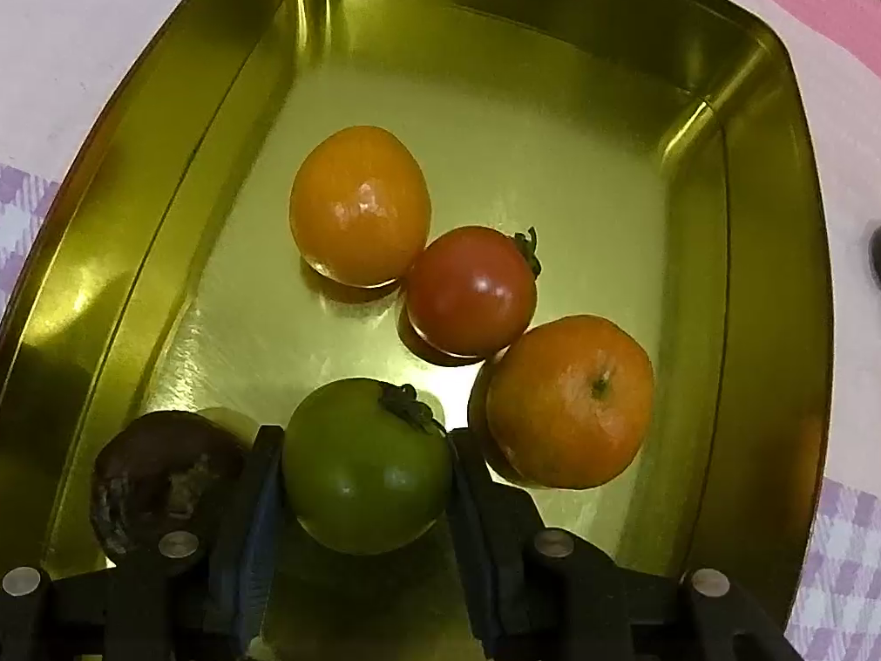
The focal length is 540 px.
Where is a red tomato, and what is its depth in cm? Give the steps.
Position in the image: (471, 289)
Edge pixels: (470, 226), (470, 360)
Span in the image = 360 - 226 = 134 px
True span ≈ 3.2 cm
Distance = focal length × true span / span in the image = 540 × 3.2 / 134 = 12.9 cm
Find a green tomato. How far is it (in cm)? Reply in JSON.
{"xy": [367, 467], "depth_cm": 9.6}
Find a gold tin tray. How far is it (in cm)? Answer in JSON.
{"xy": [763, 201], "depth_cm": 13.4}
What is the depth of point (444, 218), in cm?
15.3
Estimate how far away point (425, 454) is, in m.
0.100
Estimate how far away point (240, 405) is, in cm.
13.6
